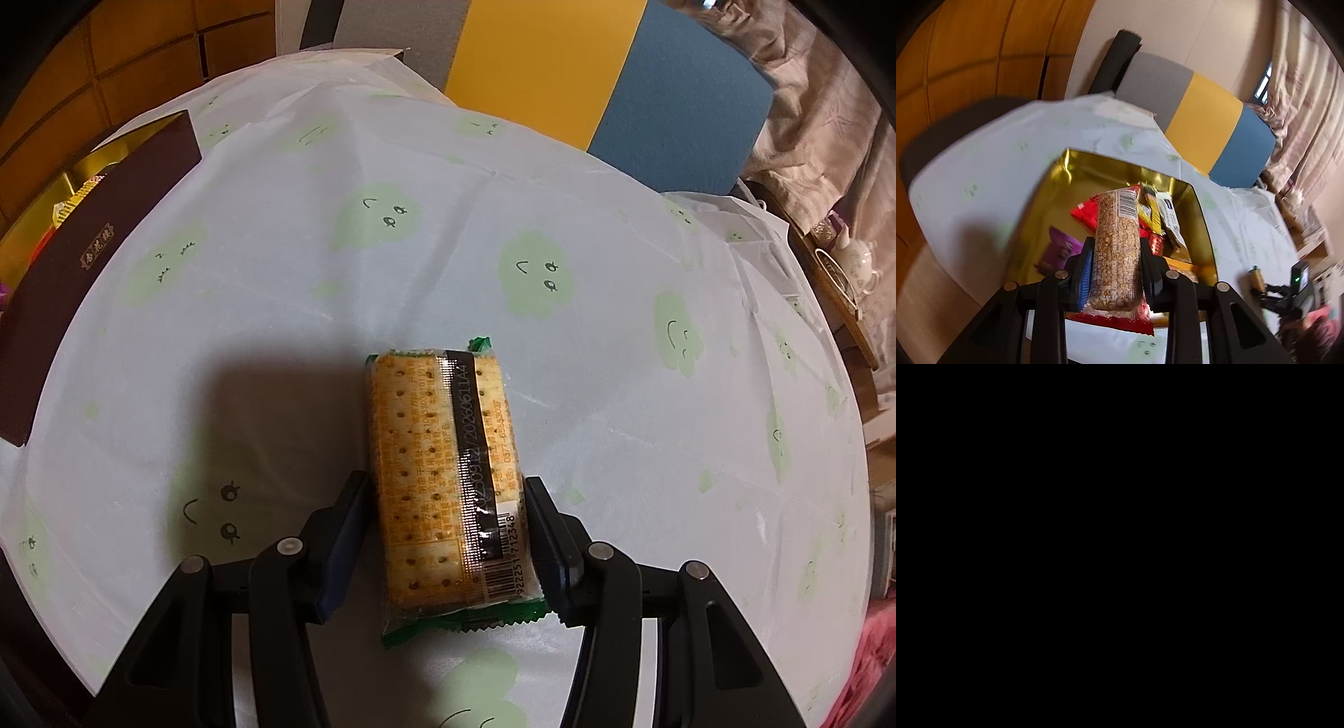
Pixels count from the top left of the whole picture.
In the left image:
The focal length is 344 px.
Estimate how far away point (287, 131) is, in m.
0.208
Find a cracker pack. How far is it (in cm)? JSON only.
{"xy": [443, 476], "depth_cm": 9.7}
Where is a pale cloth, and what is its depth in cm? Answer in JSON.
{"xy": [420, 236], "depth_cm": 17.0}
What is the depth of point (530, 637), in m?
0.100
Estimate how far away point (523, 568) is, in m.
0.088
